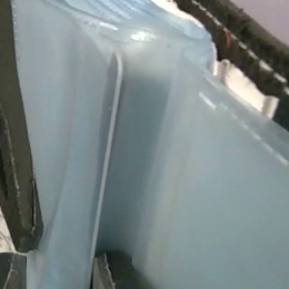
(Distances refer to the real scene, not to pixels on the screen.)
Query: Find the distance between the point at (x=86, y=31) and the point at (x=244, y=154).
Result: roughly 3.4 cm
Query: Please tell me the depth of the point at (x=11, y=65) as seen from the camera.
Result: roughly 13.5 cm
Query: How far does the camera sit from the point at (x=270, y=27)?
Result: roughly 66.6 cm
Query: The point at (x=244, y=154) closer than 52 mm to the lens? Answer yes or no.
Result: no
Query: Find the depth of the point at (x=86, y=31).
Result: roughly 8.2 cm
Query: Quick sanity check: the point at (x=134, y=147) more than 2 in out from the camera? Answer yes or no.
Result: yes
